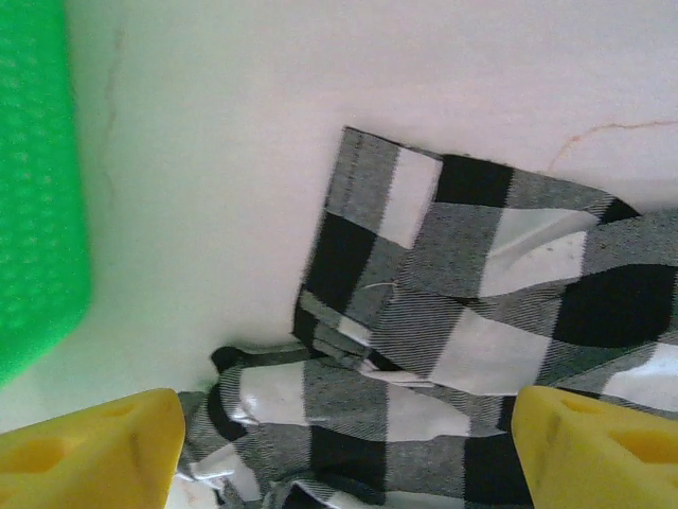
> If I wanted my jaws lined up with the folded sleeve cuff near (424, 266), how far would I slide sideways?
3.3cm to the right
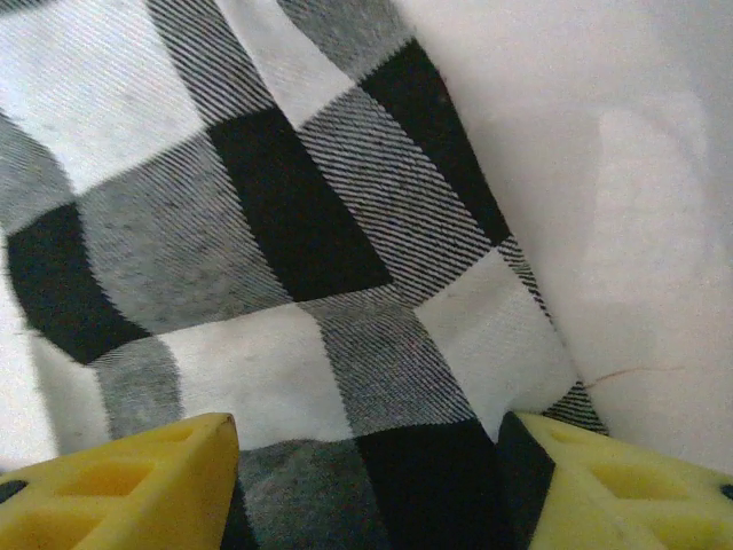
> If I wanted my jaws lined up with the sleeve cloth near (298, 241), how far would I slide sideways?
1.5cm to the left
